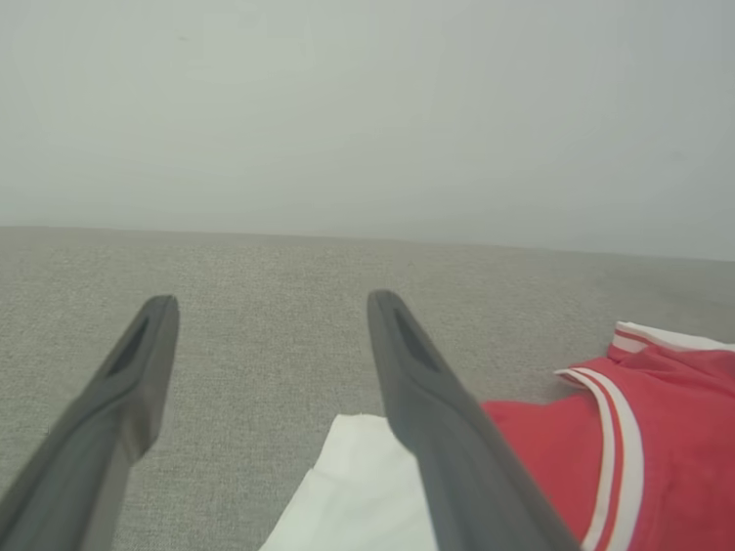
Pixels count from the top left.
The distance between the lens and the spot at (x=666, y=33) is 24 inches.
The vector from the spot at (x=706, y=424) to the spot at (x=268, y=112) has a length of 20 inches.
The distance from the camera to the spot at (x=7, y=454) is 9 inches.
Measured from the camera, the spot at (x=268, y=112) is 23 inches away.
